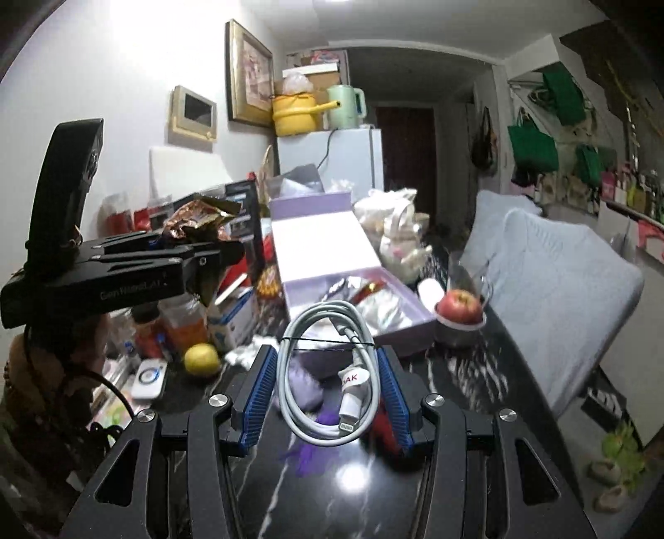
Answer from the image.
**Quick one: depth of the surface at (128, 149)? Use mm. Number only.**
382

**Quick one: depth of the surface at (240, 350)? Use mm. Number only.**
402

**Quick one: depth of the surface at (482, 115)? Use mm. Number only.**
1685

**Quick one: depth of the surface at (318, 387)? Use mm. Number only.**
316

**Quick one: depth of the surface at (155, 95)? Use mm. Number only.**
407

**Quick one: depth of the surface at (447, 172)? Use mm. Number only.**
3199

